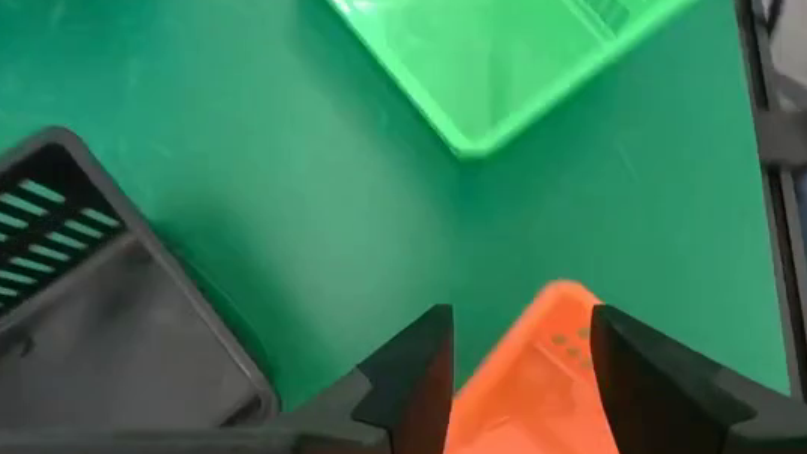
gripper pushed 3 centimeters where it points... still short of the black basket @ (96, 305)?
Yes
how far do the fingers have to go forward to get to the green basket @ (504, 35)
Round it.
Roughly 15 centimeters
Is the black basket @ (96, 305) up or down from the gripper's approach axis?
Down
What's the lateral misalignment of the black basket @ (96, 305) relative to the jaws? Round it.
Left: 16 centimeters
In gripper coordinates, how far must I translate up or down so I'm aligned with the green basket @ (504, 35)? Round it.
Up: 7 centimeters
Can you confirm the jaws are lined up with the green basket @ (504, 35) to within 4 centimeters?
No
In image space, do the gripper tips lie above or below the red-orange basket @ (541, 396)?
Above
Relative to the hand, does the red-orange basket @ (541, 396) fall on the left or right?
Right
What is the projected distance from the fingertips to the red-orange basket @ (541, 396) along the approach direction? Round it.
Roughly 8 centimeters
